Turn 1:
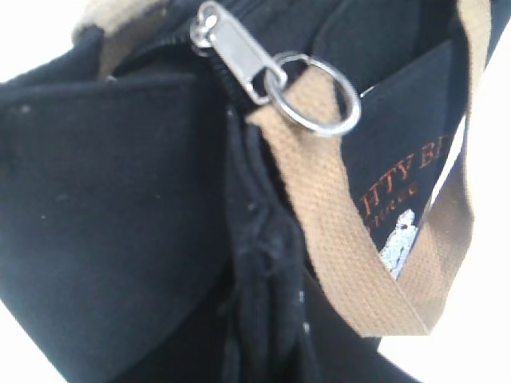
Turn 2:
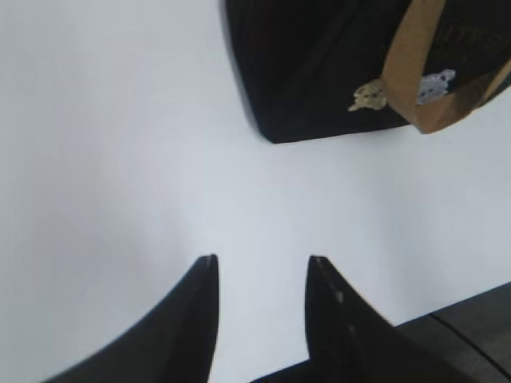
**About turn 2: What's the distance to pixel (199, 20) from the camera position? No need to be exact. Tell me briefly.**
Pixel (199, 20) appears at a camera distance of 0.30 meters.

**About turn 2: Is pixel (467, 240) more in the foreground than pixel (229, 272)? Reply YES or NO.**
NO

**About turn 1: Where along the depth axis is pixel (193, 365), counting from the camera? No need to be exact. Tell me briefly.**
The camera sees pixel (193, 365) at a depth of 0.07 meters.

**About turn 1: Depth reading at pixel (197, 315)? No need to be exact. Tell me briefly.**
The estimated depth of pixel (197, 315) from the camera is 0.08 meters.

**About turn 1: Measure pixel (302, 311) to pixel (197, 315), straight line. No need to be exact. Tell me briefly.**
Measured point to point, pixel (302, 311) and pixel (197, 315) are 0.02 meters apart.

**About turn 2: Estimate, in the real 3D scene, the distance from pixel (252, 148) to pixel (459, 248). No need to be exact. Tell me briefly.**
The direct distance between pixel (252, 148) and pixel (459, 248) works out to 0.19 meters.

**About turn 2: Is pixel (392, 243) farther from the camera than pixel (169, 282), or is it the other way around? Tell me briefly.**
Between pixel (392, 243) and pixel (169, 282), the one lying at greater depth is pixel (392, 243).

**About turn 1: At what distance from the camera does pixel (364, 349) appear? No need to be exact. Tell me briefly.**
The camera sees pixel (364, 349) at a depth of 0.07 meters.

